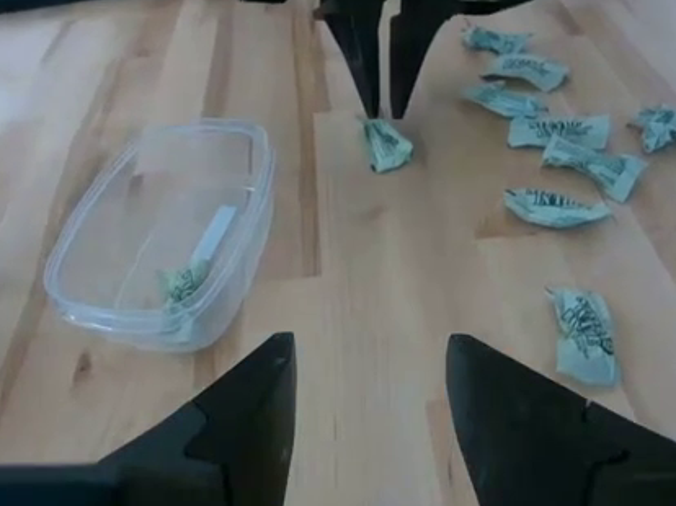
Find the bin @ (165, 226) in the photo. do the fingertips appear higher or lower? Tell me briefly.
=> The fingertips are lower in the photo.
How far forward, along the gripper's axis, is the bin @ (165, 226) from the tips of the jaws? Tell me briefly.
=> It's 8.9 inches.
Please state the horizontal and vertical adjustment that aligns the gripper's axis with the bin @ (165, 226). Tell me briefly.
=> The gripper should go 4.4 inches left and 1.4 inches down.
